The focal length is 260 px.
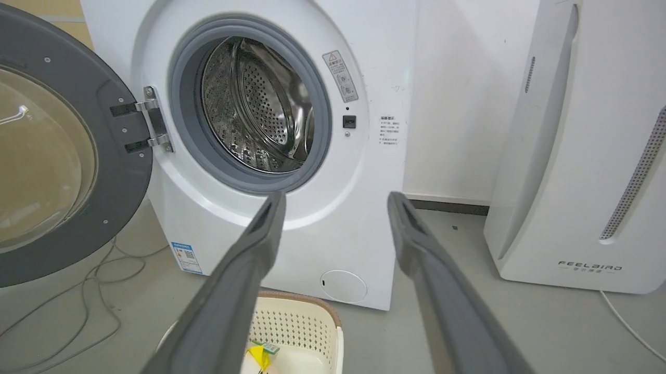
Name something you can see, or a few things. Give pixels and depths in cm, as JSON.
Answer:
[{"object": "washing machine door", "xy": [119, 176], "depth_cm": 49.7}, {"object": "cream laundry basket", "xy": [296, 317], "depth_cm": 53.3}, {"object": "white FEELBIRD appliance", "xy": [577, 155], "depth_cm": 48.6}]

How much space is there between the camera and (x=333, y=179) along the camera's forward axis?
497mm

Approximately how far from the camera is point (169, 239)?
0.694 metres

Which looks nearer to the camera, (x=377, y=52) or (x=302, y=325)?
(x=377, y=52)

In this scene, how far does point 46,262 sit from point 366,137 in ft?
2.087

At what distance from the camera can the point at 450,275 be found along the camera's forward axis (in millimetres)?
72

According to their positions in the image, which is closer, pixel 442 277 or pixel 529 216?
pixel 442 277

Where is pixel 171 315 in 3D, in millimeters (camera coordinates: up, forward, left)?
(-343, 655, 419)

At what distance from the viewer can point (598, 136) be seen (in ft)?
1.508

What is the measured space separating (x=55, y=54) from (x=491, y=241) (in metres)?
1.072

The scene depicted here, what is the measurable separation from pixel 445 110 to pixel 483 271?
0.507 metres

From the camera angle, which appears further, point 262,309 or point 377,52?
point 262,309

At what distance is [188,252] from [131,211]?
210 mm

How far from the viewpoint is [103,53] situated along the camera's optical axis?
477 mm

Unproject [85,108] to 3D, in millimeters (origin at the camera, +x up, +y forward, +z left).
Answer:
(132, 429, 430)

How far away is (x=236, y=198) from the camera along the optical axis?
0.584 metres

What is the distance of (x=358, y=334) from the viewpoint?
59.4 centimetres

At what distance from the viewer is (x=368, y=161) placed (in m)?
0.443
